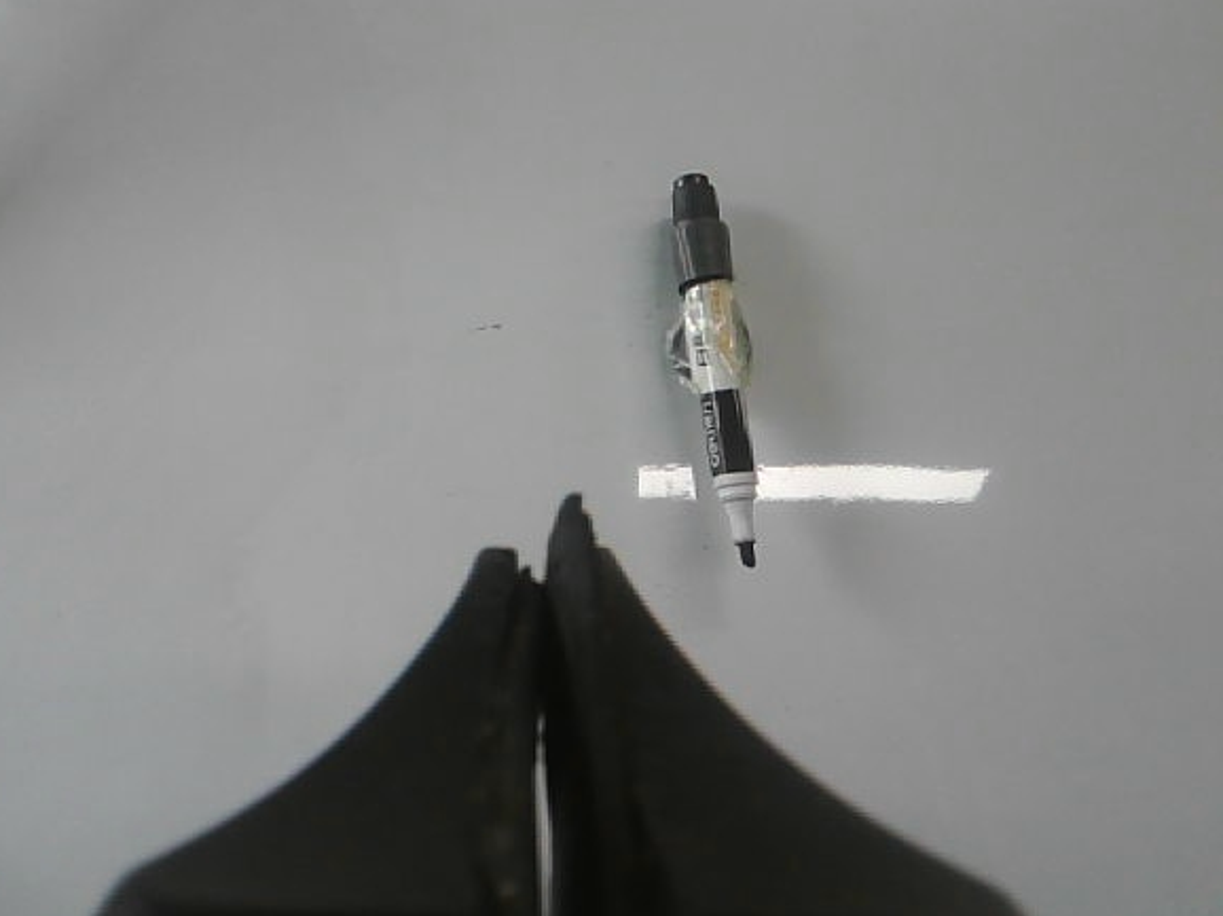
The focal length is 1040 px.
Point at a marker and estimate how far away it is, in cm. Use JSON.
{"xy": [714, 356], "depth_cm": 34.9}
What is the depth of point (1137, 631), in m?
0.358
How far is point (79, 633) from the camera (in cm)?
35.9
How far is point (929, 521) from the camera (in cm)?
36.5
